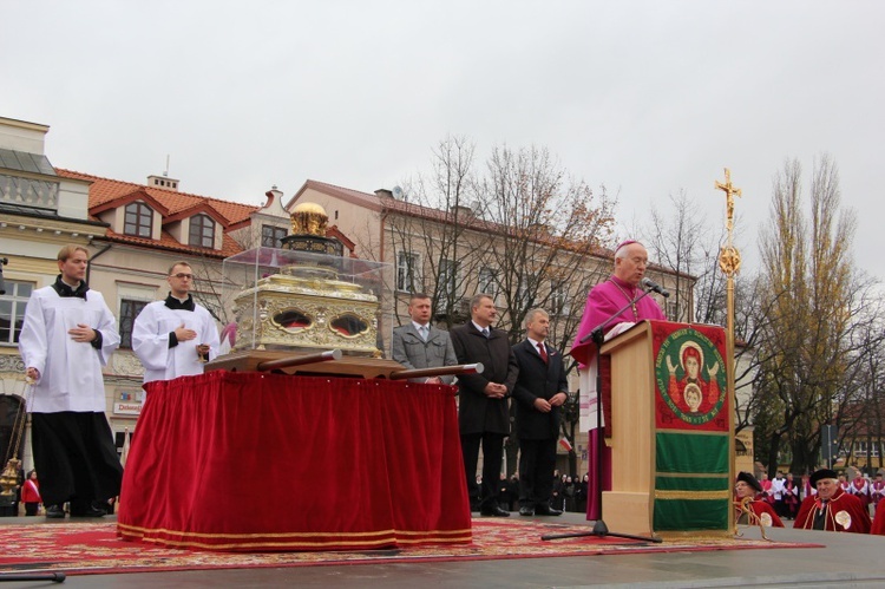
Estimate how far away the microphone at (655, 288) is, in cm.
762.1
